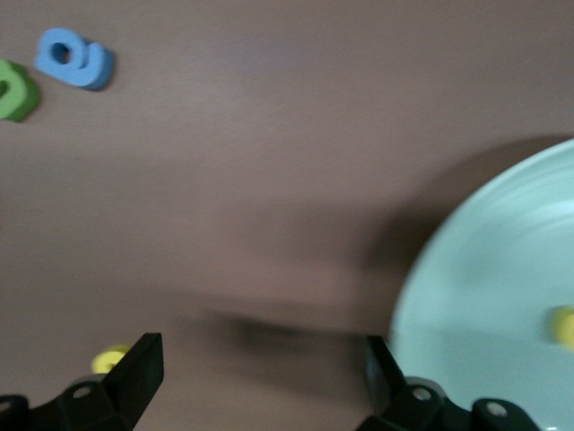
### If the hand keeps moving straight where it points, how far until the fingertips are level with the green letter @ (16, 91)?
2.7 cm

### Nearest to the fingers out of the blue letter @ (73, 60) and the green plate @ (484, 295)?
The green plate

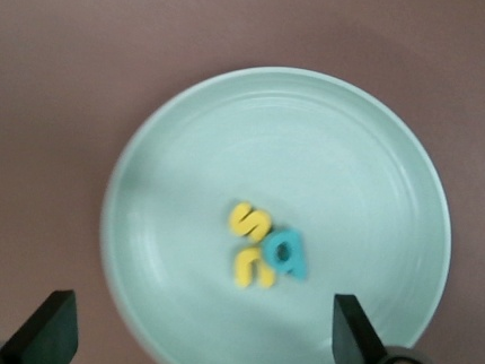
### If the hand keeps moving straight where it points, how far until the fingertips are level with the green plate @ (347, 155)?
9.7 cm

